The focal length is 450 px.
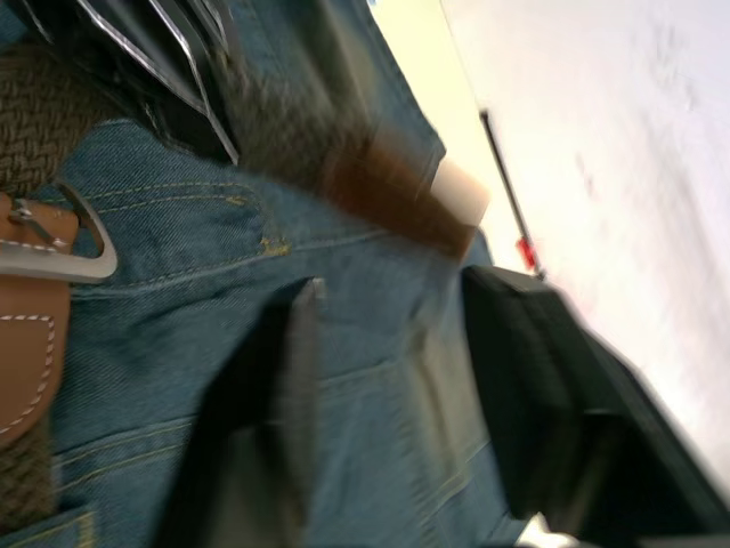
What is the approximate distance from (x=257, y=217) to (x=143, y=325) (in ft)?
0.242

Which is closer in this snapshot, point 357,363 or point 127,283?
point 127,283

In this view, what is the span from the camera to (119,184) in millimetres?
157

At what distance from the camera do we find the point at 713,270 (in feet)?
1.794

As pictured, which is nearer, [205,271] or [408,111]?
[205,271]

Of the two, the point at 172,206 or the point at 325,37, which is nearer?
the point at 172,206

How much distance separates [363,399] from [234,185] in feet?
0.503

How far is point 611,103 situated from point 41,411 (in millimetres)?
675

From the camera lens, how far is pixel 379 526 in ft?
0.920

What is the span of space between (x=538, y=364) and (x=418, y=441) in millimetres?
297

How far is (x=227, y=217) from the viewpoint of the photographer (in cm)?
19.4

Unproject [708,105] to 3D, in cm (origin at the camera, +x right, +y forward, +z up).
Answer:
(41.5, 53.6, 19.4)

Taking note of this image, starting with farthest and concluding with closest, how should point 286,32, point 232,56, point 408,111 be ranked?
point 408,111, point 286,32, point 232,56

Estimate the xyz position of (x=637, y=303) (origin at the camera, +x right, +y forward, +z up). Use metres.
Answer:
(0.360, 0.590, -0.051)

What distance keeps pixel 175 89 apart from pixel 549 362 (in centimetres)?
7.5

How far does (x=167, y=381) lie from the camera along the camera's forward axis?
0.165 meters

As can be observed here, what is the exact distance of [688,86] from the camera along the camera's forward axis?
1.787 feet

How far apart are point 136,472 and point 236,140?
127 millimetres

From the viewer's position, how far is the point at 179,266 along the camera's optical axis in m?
0.172

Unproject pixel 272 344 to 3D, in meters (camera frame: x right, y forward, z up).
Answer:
(-0.016, 0.073, -0.013)

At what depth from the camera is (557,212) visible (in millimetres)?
629

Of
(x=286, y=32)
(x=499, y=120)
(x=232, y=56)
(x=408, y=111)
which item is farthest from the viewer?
(x=499, y=120)

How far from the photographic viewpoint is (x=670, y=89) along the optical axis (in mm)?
554
